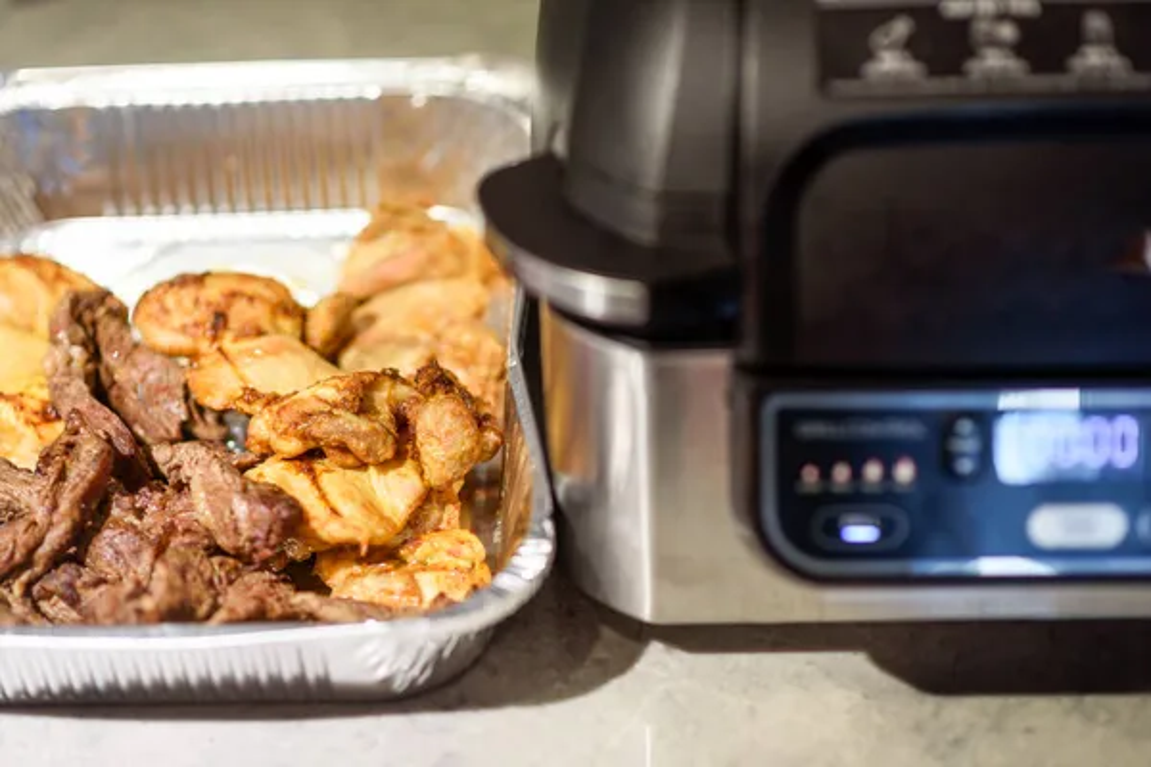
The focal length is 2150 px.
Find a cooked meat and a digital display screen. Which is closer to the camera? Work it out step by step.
Cooked meat: pixel (380, 422), depth ~ 88.1 cm
Digital display screen: pixel (1067, 447), depth ~ 73.8 cm
Depths: 73.8 < 88.1
Closer: digital display screen
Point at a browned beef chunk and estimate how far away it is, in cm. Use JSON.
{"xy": [140, 566], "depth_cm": 83.9}
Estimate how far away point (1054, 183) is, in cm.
71.8
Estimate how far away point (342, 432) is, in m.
0.865
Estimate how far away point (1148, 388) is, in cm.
73.3
